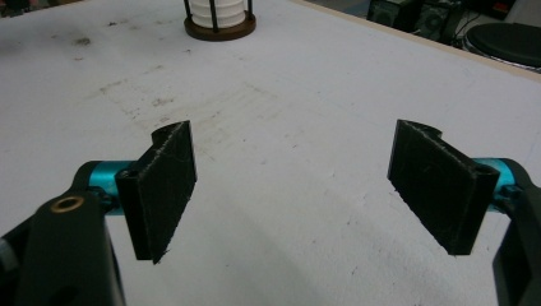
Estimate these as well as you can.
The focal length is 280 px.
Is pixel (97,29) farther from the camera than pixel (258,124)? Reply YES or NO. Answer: YES
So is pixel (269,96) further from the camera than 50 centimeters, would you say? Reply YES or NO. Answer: NO
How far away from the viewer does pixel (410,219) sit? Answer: Approximately 18.8 centimeters
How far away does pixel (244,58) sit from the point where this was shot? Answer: Approximately 35.1 centimeters
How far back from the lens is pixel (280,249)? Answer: Approximately 17.3 centimeters
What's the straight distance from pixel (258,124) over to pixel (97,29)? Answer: Approximately 33.5 centimeters
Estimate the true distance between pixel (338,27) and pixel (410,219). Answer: Approximately 33.3 centimeters
